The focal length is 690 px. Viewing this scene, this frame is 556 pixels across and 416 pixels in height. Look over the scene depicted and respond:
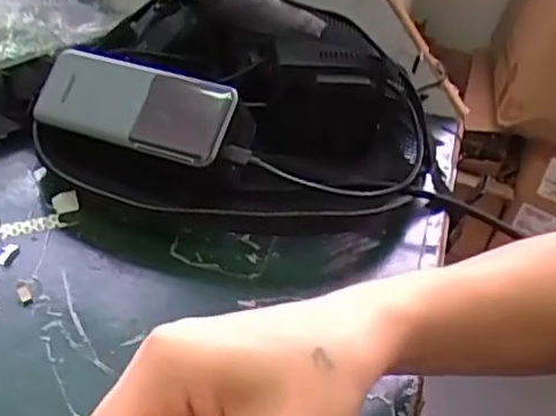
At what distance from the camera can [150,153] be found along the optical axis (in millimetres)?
409

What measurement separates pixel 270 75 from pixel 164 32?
79 mm

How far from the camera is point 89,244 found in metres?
0.403

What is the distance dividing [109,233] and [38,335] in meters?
0.088

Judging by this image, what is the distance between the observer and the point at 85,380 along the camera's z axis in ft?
1.062

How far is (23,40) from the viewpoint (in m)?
0.513

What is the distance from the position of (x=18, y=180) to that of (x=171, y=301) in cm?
14.9

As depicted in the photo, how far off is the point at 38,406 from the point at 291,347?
0.480ft

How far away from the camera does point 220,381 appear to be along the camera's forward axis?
0.217m

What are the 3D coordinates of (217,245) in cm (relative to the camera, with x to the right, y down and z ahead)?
(-3.6, 2.2, 41.1)

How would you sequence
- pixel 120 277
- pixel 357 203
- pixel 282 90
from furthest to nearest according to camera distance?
pixel 282 90
pixel 357 203
pixel 120 277

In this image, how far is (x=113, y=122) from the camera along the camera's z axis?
1.368ft

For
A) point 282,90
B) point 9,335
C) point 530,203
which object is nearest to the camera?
point 9,335

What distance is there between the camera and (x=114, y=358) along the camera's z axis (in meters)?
0.337

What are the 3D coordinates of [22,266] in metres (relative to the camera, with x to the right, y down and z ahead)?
(-0.141, 0.032, 0.375)

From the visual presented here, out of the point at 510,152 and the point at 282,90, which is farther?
the point at 510,152

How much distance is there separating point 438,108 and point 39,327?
371 mm

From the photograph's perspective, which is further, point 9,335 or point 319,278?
point 319,278

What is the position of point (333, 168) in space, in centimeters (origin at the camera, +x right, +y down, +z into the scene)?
(3.9, -2.8, 48.3)

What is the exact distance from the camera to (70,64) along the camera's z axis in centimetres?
44.4

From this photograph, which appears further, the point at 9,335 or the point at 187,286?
the point at 187,286

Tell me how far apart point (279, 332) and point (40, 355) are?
0.155 metres

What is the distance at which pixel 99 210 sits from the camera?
0.420 meters
